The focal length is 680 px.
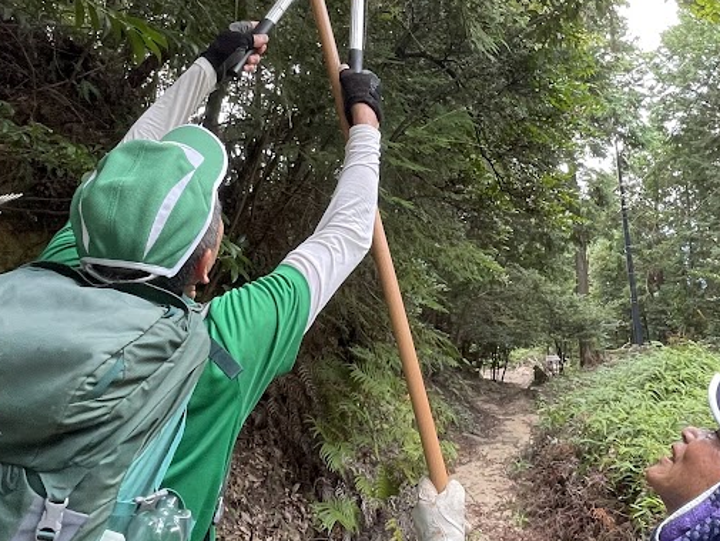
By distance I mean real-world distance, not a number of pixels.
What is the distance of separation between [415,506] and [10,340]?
1.49 metres

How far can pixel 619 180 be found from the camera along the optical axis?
65.3 feet

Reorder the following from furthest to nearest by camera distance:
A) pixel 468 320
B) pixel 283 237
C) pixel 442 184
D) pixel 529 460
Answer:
1. pixel 468 320
2. pixel 529 460
3. pixel 442 184
4. pixel 283 237

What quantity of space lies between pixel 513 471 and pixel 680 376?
10.6ft

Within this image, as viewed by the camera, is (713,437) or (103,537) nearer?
(103,537)

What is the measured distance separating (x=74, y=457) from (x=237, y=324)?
1.45 ft

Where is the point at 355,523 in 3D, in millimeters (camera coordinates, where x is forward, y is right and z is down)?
(5834, -7, 1862)

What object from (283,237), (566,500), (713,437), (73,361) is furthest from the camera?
(566,500)

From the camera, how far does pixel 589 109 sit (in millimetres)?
8844

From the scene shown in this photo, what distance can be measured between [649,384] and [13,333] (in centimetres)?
1134

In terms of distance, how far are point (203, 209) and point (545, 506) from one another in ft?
26.3

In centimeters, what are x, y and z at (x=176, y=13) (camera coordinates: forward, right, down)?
(378, -106, -151)

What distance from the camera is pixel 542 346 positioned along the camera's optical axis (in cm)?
1743

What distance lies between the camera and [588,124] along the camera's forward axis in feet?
34.2

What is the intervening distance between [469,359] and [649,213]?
1321cm

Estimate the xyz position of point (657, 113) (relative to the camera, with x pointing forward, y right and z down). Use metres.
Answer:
(22.70, 10.45, -5.57)

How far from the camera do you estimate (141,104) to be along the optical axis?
4.93 metres

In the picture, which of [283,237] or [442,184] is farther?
[442,184]

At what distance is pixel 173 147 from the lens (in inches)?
67.8

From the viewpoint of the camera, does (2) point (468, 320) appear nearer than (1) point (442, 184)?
No

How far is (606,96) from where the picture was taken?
11.6m

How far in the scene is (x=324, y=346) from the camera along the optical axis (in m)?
5.94

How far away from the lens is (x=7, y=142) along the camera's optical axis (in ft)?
12.2
